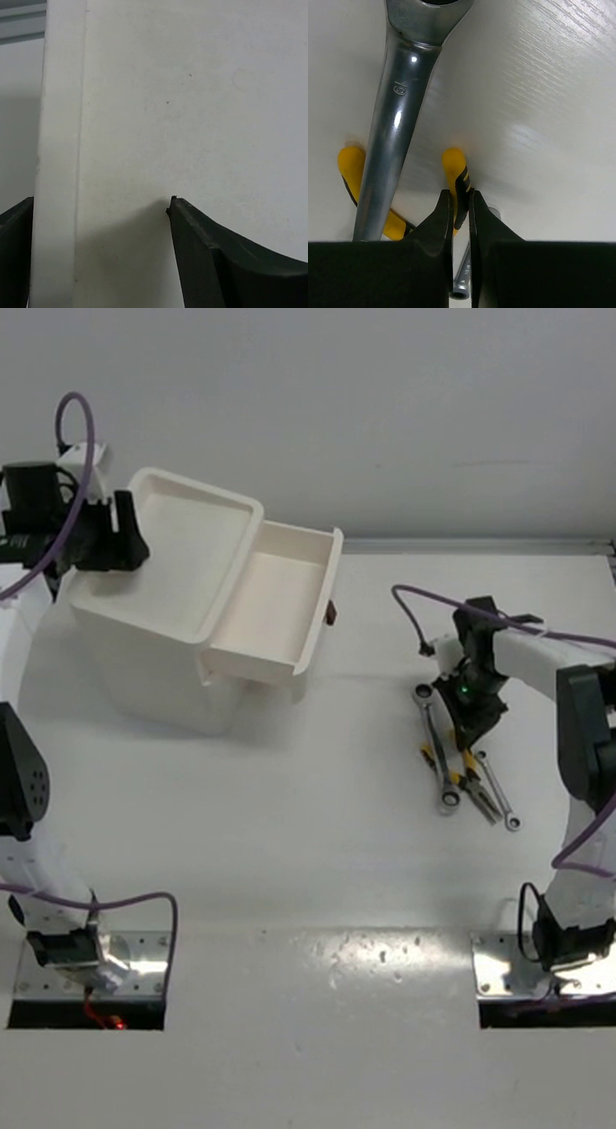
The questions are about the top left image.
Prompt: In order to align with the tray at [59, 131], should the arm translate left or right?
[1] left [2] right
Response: 1

